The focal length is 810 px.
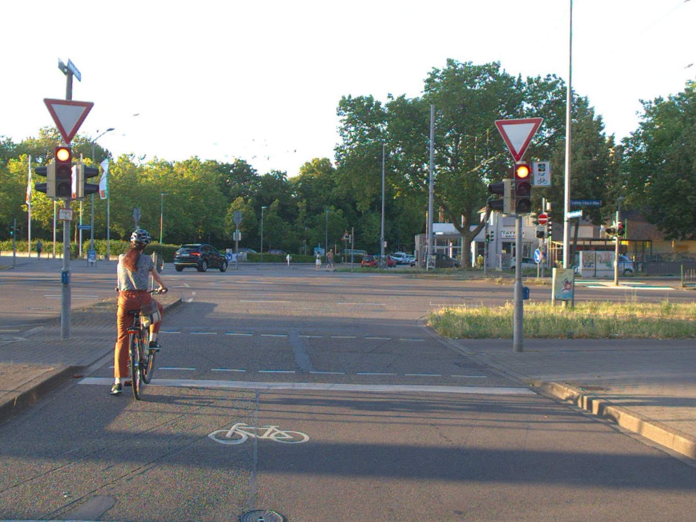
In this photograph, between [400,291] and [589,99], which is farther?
[589,99]

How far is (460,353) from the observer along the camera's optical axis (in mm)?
14204

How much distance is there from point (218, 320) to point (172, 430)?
1108 cm

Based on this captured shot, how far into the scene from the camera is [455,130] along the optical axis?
68554 millimetres

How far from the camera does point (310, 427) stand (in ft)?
24.7

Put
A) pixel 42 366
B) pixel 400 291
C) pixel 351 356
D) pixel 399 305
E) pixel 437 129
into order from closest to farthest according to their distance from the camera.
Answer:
1. pixel 42 366
2. pixel 351 356
3. pixel 399 305
4. pixel 400 291
5. pixel 437 129

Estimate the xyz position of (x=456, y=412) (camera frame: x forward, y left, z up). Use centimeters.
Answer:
(858, -112, -150)

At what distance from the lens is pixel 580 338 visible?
54.1ft

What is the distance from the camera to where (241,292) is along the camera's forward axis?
2839 cm

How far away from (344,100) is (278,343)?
56.8 metres

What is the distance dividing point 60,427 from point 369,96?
6366 centimetres

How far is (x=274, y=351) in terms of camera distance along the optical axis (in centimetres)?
1343

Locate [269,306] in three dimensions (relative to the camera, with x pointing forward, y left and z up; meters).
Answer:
(23.33, 2.24, -1.24)

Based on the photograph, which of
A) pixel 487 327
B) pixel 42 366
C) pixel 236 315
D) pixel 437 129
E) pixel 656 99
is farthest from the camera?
pixel 656 99

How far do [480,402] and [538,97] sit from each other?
2441 inches

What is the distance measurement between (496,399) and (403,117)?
5869 cm

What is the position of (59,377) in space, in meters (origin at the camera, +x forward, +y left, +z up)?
(9.38, 3.38, -1.30)

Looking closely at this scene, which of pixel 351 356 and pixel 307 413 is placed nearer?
pixel 307 413

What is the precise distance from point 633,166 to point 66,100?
63777 mm

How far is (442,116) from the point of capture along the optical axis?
64.2 m

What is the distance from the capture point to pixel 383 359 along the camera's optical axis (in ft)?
42.5

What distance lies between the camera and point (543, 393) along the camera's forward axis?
33.1 feet

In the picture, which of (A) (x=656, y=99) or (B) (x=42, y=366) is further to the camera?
(A) (x=656, y=99)
